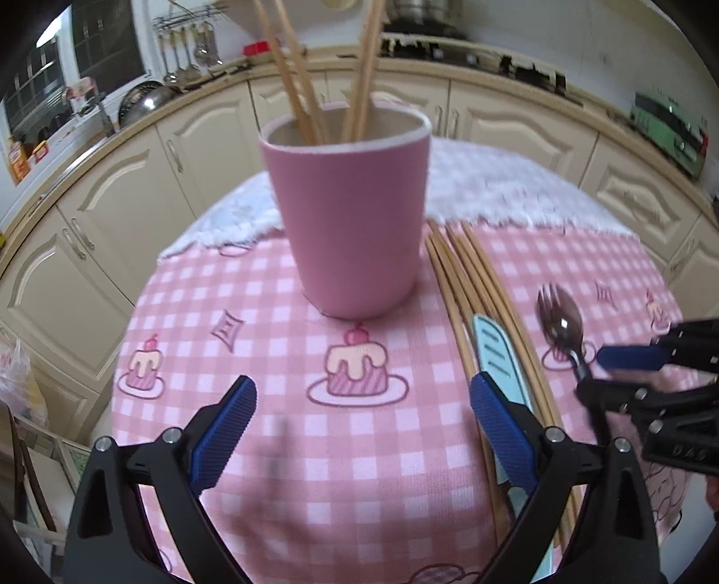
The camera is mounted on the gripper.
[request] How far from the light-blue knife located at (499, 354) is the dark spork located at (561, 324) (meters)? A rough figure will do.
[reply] Straight line: 0.06 meters.
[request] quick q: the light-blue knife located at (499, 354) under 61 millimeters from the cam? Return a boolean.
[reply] False
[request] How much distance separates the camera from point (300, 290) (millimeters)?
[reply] About 190 millimeters.
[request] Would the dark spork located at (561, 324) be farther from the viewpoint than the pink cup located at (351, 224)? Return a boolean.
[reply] True
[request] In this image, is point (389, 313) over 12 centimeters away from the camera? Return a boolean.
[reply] True
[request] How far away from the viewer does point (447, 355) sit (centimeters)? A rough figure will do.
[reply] That's 16 centimeters.
